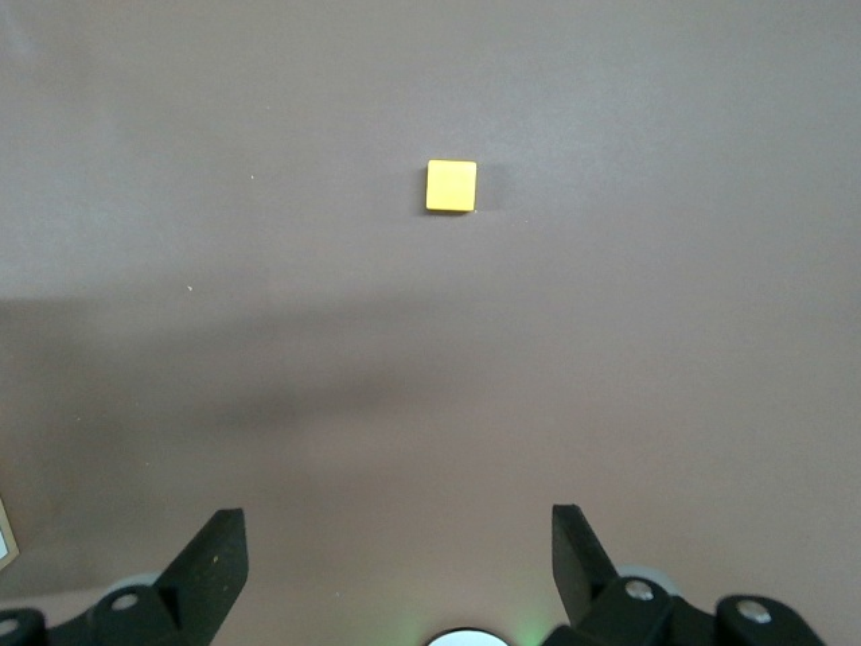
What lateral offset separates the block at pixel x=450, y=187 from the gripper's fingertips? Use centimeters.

3.1 cm right

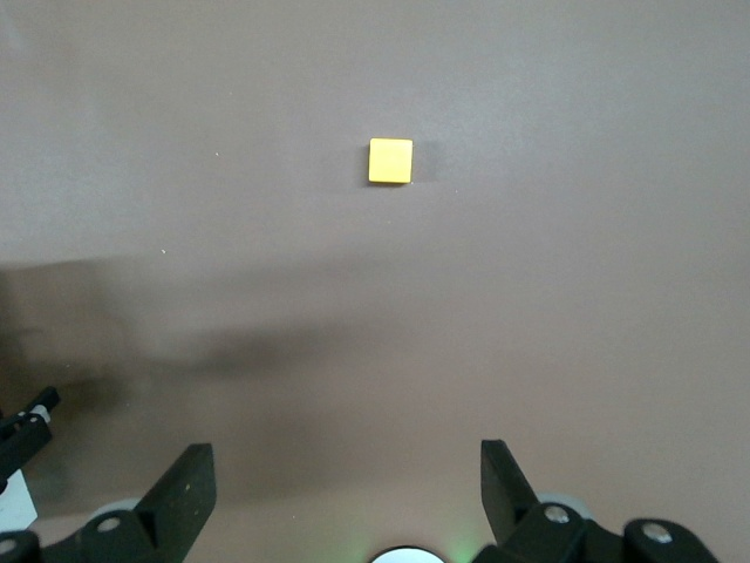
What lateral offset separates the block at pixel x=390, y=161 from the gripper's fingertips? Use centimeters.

3.0 cm right

